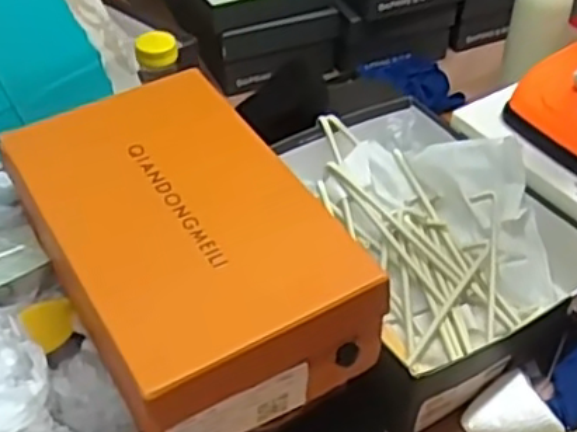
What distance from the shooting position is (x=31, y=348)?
1.916ft

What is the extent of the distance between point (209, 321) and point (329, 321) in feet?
0.253

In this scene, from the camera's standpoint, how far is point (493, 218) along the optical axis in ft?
2.677

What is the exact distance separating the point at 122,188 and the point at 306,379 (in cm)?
19.3

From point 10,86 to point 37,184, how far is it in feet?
0.519

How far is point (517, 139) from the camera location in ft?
2.710

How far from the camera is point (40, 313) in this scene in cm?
63.1

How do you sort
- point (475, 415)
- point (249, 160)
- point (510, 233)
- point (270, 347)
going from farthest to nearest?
point (510, 233)
point (475, 415)
point (249, 160)
point (270, 347)

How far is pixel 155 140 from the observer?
2.129ft

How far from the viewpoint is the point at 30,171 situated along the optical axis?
633 millimetres

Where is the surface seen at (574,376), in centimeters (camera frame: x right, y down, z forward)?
(25.9, 14.5, 73.9)

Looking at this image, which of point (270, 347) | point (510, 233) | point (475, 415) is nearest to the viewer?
point (270, 347)

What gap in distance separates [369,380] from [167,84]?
30.1cm

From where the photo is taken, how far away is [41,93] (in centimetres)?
75.8

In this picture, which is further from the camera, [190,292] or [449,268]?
[449,268]

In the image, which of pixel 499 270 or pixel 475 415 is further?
pixel 499 270

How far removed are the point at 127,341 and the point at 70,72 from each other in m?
0.340

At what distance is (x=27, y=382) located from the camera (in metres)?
0.559

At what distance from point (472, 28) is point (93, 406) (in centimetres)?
75.5

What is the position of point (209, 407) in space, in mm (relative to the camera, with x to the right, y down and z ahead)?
(-48, 117, 516)

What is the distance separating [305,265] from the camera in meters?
0.548

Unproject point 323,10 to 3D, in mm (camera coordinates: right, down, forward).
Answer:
(45, -261, 1066)

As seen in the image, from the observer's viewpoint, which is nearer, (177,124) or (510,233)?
(177,124)
